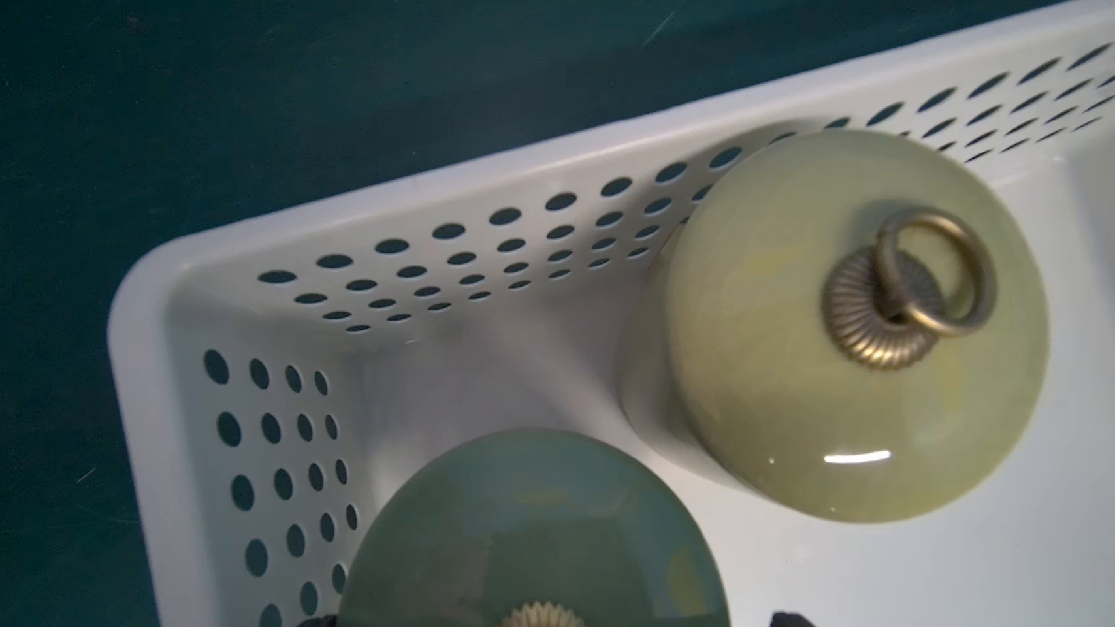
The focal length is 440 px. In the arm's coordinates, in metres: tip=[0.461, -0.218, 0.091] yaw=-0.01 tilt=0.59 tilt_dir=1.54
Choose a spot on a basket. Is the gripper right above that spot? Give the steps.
Basket: pixel (333, 336)
Spot straight below the gripper: (560, 619)
Gap right in the picture ≈ -0.076 m
Gap up in the picture ≈ 0.067 m
Picture right, in the arm's axes = (cos(yaw), sin(yaw)) = (cos(-0.01), sin(-0.01)) = (1.000, -0.010)
Picture up, in the arm's axes = (-sin(yaw), cos(yaw)) = (0.010, 1.000)
Move = gap right × picture right + gap up × picture up = -0.076 × (1.000, -0.010) + 0.067 × (0.010, 1.000) = (-0.075, 0.068) m
Goal = tip + move = (0.461, -0.218) + (-0.075, 0.068) = (0.386, -0.150) m
Distance to move = √((-0.075)² + 0.068²) = 0.101 m
Lined up (within 0.02 m)? 0.101 ≥ 0.02, so no
